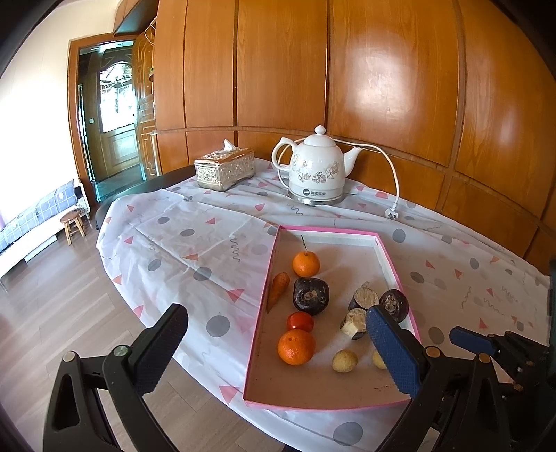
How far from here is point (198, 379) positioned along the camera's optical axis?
0.212 m

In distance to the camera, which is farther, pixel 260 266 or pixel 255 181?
pixel 255 181

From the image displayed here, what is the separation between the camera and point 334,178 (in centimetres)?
49.2

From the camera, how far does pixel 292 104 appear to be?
1.926ft

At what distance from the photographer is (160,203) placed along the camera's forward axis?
54.8 cm

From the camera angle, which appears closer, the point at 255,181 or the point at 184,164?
the point at 255,181

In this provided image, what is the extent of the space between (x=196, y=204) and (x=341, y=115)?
48.1cm

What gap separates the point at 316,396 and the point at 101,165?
445.0 centimetres

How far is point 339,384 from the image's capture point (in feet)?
0.593

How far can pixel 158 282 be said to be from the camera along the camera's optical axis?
30.3 cm

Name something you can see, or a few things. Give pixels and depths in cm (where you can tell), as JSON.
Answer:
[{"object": "pink-rimmed shallow tray", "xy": [266, 278]}, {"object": "small red tomato", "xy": [301, 321], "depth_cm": 22.7}, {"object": "silver tissue box", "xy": [225, 170], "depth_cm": 58.2}, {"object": "white electric kettle", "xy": [315, 166], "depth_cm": 47.8}]

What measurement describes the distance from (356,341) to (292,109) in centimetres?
66.4

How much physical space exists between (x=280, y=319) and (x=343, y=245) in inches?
7.66

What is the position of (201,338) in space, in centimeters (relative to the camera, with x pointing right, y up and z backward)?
(-9.4, -12.0, -23.7)

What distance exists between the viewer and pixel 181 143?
1000mm

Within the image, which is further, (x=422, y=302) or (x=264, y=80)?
(x=264, y=80)

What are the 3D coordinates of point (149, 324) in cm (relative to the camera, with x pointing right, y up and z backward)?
(-19.1, -12.3, -26.4)

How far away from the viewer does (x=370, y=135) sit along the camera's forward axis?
1.648 ft
